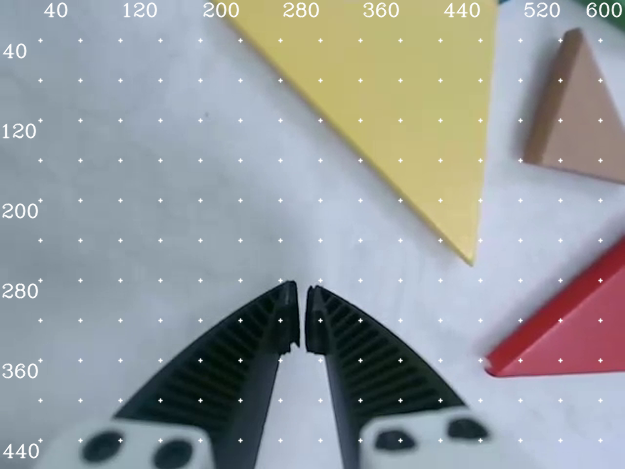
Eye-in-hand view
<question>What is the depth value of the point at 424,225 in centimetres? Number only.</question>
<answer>12.6</answer>
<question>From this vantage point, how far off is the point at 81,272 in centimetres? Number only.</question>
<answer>12.4</answer>
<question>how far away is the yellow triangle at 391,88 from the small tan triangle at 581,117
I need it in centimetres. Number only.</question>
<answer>5.0</answer>
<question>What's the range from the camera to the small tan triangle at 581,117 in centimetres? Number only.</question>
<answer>11.3</answer>
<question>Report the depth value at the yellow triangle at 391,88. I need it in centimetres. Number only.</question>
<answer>10.8</answer>
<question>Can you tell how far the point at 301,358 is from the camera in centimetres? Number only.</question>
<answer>13.4</answer>
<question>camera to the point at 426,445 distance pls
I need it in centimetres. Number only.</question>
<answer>7.1</answer>
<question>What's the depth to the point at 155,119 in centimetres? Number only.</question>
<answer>11.5</answer>
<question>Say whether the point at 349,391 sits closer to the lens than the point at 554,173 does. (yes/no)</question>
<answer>yes</answer>
